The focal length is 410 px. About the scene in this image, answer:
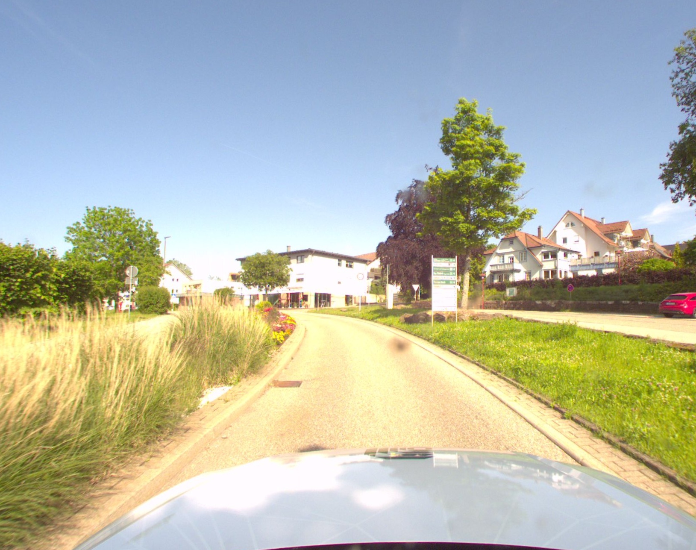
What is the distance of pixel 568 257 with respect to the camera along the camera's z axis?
179 feet

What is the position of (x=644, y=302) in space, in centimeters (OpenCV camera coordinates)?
(2191, 200, 2827)

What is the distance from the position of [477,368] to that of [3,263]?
1421 cm

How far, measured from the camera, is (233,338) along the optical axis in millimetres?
7145

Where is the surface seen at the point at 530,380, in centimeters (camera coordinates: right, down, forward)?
(285, 161, 610)

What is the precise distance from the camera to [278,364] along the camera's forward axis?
27.7ft

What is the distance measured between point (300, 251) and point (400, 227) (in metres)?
17.5

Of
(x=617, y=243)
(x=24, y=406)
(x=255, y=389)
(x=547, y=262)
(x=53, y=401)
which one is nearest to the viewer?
(x=24, y=406)

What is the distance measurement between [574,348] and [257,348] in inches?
234

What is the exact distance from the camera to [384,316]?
23934 mm

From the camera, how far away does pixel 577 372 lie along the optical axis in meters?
5.74

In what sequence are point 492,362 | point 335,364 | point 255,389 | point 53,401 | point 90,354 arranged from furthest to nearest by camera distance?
point 335,364
point 492,362
point 255,389
point 90,354
point 53,401

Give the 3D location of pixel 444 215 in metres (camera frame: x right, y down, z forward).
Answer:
(4.42, -2.64, 18.42)

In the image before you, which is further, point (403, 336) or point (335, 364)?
point (403, 336)

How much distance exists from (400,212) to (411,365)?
45800mm

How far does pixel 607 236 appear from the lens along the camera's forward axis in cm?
6554

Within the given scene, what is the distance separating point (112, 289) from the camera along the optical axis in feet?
146

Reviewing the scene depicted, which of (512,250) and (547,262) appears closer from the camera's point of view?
(547,262)

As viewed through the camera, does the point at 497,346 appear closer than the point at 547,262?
Yes

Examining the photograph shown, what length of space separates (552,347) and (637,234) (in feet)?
257

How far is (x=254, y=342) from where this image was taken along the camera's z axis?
7.47m

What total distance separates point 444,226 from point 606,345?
1137 cm

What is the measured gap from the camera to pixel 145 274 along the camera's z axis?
36.3 meters
